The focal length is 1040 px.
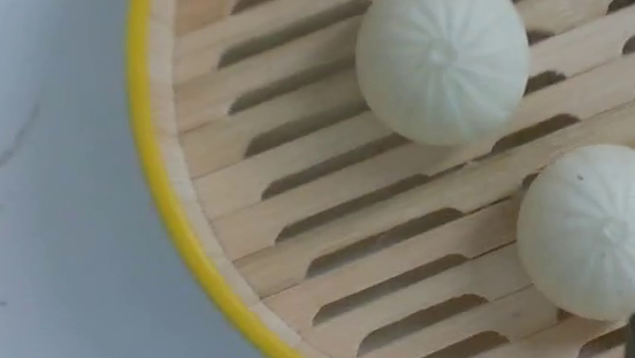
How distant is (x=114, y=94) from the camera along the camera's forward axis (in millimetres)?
360

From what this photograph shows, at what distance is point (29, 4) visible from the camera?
0.361m

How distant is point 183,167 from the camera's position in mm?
320

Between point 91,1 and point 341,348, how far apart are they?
0.468ft

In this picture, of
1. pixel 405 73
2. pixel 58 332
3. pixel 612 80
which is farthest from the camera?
pixel 58 332

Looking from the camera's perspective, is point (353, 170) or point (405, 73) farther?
point (353, 170)

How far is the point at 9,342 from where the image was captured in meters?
0.365

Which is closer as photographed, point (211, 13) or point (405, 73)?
point (405, 73)

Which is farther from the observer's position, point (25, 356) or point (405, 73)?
point (25, 356)

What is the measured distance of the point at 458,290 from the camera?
323mm

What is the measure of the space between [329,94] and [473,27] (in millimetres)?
59

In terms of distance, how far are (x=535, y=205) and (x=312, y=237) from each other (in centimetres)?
7.2

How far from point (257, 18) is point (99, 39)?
0.063 m

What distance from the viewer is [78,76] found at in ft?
1.183

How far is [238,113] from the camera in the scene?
0.328m

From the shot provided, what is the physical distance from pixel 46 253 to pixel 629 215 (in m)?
0.193

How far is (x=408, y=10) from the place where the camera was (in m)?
0.287

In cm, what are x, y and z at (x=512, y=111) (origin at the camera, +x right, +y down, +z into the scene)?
(5.7, -2.0, 30.0)

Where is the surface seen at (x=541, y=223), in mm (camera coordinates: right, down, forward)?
(64, 13, 292)

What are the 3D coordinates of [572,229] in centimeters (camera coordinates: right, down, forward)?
(7.1, 1.5, 28.7)

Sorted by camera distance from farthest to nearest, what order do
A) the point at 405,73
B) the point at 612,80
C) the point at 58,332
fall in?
1. the point at 58,332
2. the point at 612,80
3. the point at 405,73

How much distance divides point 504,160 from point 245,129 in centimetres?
8.1

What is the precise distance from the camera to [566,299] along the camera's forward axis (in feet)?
0.967
